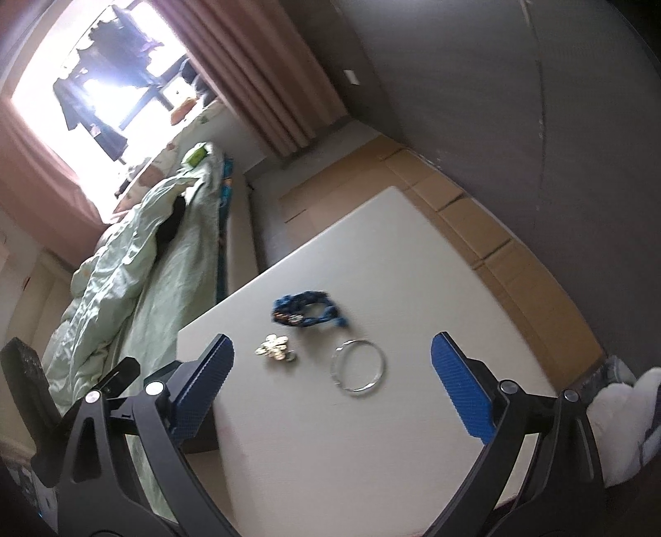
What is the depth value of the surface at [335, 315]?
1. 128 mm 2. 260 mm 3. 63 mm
2
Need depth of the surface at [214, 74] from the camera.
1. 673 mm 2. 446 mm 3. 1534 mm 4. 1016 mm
4
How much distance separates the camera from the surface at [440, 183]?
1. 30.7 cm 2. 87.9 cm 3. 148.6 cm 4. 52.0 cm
2
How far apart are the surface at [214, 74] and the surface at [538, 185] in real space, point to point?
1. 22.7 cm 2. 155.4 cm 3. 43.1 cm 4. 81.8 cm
2
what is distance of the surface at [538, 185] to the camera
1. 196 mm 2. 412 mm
2
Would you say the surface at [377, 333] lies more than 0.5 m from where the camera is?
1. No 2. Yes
1
